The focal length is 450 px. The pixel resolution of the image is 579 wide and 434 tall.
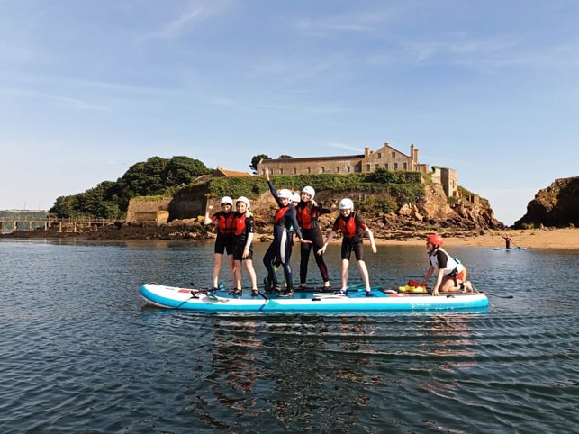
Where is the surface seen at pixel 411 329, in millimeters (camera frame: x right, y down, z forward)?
(2683, 2456, 9756)

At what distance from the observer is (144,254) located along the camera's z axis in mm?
33107

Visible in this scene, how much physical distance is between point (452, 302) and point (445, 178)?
192ft

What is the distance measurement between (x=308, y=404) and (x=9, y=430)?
353cm

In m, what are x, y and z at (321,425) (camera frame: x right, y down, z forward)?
(0.37, 2.45, 5.25)

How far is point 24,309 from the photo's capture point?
12525 mm

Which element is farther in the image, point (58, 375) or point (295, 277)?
point (295, 277)

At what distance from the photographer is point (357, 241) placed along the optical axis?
38.0 feet

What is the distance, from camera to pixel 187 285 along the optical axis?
54.2 ft

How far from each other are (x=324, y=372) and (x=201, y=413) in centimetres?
224

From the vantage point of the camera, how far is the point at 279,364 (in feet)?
24.7

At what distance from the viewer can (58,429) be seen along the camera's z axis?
5250 millimetres

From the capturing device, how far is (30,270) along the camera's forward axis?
22.7 m

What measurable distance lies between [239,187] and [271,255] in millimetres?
58650

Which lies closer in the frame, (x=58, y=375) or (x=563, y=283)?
(x=58, y=375)

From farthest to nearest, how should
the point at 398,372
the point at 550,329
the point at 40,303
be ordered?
the point at 40,303
the point at 550,329
the point at 398,372

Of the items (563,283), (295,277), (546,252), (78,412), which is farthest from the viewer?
(546,252)

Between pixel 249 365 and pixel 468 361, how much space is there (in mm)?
3725

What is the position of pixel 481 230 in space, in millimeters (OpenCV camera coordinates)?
(20837, 1521, 48260)

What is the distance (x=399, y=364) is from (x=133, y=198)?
255ft

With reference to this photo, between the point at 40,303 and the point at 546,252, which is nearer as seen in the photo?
the point at 40,303

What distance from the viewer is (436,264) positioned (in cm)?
1180

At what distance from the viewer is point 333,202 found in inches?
2559
